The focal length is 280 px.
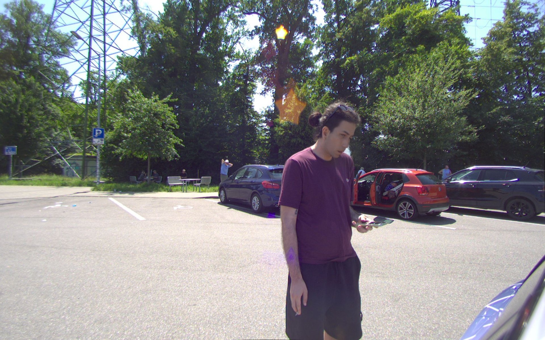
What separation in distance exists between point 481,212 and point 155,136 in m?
16.6

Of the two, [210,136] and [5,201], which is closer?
[5,201]

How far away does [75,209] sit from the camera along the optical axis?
9.64 meters

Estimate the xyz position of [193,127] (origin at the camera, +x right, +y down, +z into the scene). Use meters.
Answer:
(-7.09, -3.63, 26.65)

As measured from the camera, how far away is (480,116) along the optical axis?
19.8 metres

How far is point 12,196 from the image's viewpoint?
1333 cm

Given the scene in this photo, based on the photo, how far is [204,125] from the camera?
1020 inches

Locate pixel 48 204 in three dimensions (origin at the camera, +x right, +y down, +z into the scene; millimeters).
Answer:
(-8529, 1412, 10924)

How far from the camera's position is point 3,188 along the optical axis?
17280 millimetres

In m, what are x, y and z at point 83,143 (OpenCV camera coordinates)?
(-21.45, -2.59, 32.51)

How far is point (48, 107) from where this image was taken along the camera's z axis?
45.0 metres

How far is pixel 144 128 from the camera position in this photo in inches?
767

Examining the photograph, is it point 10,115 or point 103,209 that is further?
point 10,115

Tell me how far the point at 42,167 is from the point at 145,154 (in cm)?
4110

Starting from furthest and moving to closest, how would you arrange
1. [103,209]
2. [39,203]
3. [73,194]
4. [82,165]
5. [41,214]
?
[82,165] > [73,194] > [39,203] > [103,209] > [41,214]

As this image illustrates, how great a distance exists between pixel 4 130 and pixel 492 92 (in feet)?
136

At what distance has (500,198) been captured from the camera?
8.77 metres

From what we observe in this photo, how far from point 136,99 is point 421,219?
17.4 m

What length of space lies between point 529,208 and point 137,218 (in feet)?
37.2

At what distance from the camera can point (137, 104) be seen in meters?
17.9

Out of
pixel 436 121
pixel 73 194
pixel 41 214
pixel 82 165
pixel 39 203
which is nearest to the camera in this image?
pixel 41 214

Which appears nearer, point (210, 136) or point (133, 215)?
point (133, 215)

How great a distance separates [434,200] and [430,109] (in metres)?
9.45
